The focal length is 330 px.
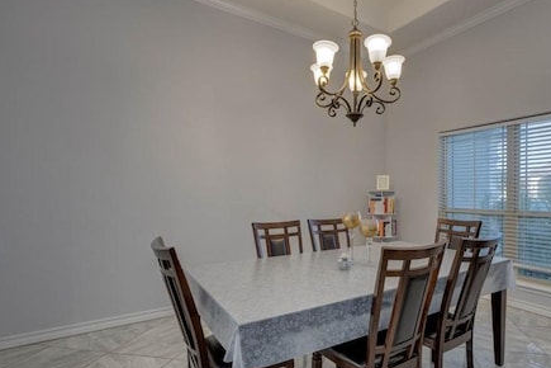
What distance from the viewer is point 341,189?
447cm

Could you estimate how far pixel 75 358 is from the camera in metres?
2.66

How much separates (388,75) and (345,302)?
1.72m

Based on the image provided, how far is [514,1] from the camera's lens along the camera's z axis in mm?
3200

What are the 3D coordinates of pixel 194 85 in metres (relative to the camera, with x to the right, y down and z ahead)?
(-0.80, -1.01, 3.62)

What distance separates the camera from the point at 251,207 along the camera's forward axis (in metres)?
3.86

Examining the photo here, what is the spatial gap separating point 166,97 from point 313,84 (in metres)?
1.83

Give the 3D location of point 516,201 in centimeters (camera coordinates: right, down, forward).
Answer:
(262, 19, 322)

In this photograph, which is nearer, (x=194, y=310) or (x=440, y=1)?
(x=194, y=310)

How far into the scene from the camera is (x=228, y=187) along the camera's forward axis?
376 centimetres

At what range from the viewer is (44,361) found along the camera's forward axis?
2649mm

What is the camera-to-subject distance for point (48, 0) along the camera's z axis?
10.2 feet

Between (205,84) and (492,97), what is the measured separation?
315 cm

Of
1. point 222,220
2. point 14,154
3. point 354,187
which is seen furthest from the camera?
point 354,187

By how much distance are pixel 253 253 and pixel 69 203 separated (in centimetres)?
179

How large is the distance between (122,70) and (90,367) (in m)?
2.48

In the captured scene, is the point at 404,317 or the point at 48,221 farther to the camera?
the point at 48,221

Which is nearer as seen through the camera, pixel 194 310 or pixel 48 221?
pixel 194 310

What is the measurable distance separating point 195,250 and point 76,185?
1.19 meters

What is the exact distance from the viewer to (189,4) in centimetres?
364

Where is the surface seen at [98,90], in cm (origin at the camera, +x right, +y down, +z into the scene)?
(-153, -82, 323)

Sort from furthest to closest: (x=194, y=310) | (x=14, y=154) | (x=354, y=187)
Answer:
(x=354, y=187)
(x=14, y=154)
(x=194, y=310)

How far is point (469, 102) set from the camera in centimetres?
366
